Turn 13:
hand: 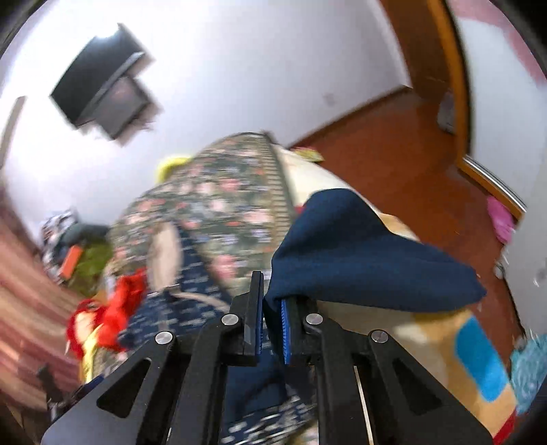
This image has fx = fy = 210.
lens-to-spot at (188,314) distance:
31 cm.
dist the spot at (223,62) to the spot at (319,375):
151 cm.
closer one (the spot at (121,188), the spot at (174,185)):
The spot at (174,185).
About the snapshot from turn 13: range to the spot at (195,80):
107 cm.
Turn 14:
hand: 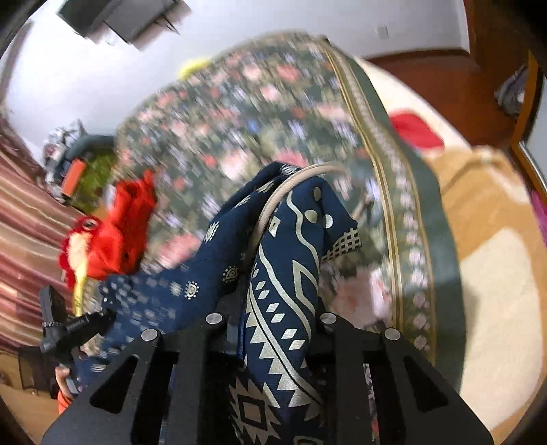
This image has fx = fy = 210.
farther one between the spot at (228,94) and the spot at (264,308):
The spot at (228,94).
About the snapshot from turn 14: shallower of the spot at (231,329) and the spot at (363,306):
The spot at (231,329).
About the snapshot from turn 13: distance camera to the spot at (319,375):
5 cm.
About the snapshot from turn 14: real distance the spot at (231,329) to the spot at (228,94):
44 cm.
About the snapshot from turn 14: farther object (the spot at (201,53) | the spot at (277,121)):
The spot at (201,53).
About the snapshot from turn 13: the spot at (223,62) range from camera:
104 cm.
